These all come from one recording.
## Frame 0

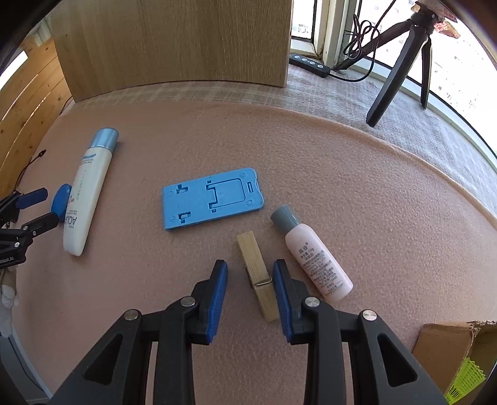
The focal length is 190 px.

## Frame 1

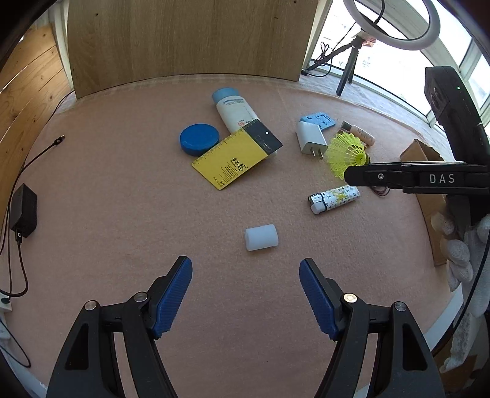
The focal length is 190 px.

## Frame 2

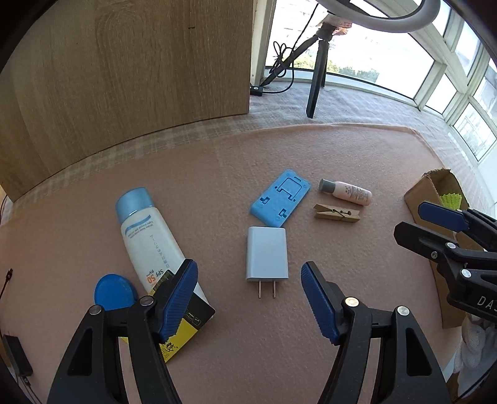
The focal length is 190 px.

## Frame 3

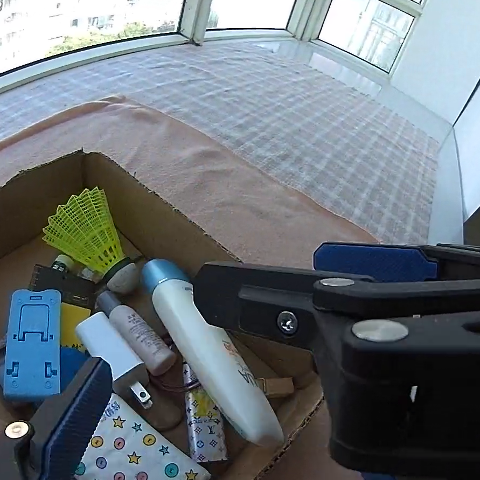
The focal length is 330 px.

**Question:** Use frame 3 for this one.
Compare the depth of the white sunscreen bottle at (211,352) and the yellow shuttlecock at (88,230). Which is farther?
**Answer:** the yellow shuttlecock

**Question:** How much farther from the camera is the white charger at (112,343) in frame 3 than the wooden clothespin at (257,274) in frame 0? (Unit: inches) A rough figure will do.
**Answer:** 3 in

